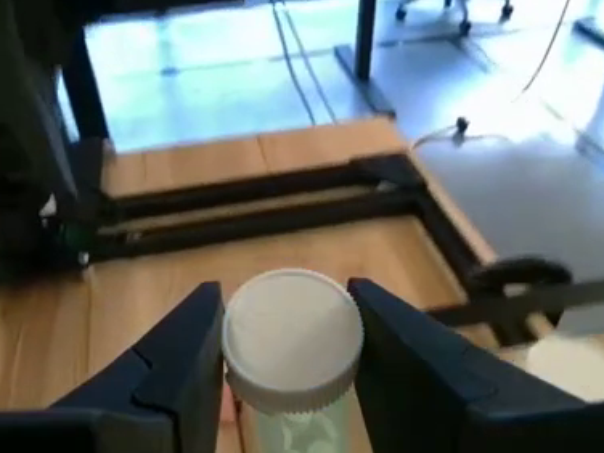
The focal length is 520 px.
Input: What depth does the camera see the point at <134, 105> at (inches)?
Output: 98.0 inches.
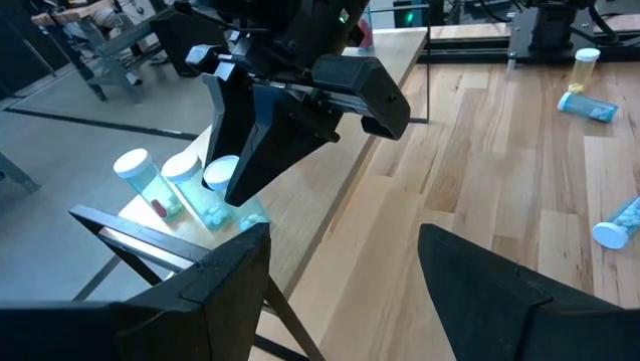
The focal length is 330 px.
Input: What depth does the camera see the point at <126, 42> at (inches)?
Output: 122.8 inches.
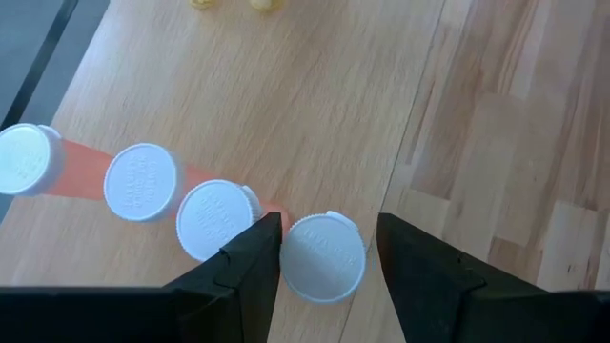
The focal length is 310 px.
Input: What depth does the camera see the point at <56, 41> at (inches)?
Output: 56.5 inches.
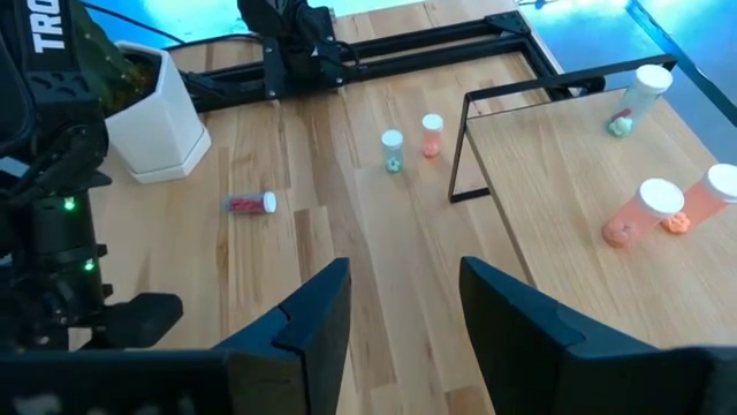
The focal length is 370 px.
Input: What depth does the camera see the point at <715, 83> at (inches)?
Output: 66.4 inches.
